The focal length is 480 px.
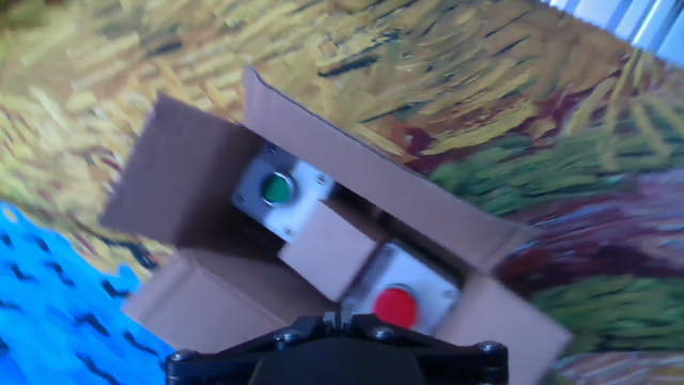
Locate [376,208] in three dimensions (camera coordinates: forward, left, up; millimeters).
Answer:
(449, -29, -19)

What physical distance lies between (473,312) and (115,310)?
15.64 inches

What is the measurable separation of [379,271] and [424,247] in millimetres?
70

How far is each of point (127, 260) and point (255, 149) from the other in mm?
226

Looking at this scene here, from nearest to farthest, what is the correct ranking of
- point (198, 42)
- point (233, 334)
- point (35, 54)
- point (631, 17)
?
point (233, 334) → point (631, 17) → point (198, 42) → point (35, 54)

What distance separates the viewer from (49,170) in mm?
541

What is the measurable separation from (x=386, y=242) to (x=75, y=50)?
16.00 inches

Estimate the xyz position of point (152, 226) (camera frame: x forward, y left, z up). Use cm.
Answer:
(35.2, 14.0, -2.8)

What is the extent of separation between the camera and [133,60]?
0.520 meters

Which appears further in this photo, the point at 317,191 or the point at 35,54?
the point at 35,54

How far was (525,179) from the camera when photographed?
1.464ft

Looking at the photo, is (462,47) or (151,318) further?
(462,47)

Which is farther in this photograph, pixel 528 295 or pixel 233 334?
pixel 528 295

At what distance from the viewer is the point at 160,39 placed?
1.685 feet

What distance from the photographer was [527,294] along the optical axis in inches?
17.62

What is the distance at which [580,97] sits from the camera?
436 millimetres

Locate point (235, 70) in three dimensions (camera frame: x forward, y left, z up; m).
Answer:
(0.498, 0.113, 0.121)

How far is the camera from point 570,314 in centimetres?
44.1

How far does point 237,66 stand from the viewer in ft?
1.634

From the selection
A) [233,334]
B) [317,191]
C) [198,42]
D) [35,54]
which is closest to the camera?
[233,334]

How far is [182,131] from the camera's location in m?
0.339

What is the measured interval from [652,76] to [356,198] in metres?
0.281

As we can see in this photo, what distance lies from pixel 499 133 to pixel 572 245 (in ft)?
0.396
